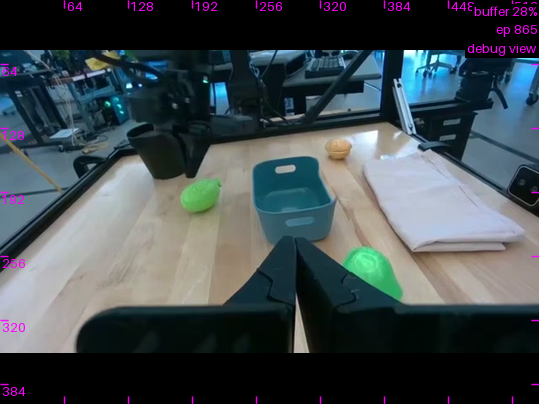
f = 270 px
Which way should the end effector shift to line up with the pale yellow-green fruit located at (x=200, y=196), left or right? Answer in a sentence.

I'm going with left.

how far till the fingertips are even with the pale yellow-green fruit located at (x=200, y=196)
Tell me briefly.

Approximately 31 centimetres.

